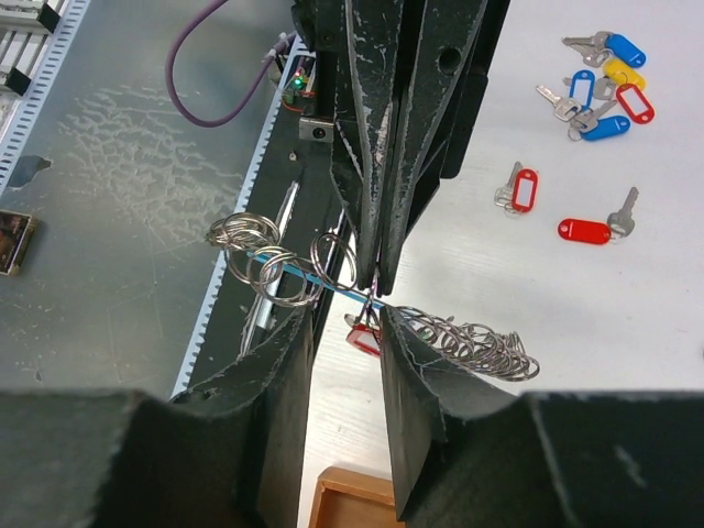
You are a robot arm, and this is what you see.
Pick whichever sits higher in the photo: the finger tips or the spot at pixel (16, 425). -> In the photo, the finger tips appear higher than the spot at pixel (16, 425).
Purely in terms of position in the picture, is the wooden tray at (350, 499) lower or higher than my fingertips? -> The wooden tray at (350, 499) is lower in the picture.
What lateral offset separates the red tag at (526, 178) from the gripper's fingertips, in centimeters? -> My estimate is 18.5 cm right.
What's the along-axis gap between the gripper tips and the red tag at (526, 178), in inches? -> The red tag at (526, 178) is 10.6 in ahead.
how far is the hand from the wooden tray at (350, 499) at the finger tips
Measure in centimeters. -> approx 31.9 cm
